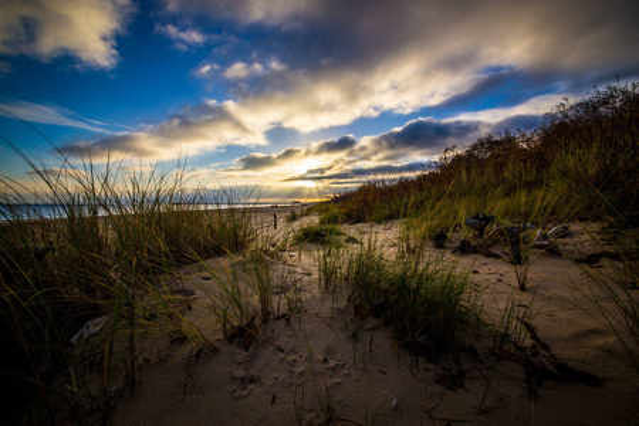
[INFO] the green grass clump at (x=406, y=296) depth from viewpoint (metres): 1.163
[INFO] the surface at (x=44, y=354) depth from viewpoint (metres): 1.018
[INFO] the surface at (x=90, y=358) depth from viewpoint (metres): 1.065
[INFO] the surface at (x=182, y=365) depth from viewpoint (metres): 1.041
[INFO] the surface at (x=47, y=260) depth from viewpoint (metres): 1.378
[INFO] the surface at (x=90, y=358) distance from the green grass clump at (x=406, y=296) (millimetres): 1300
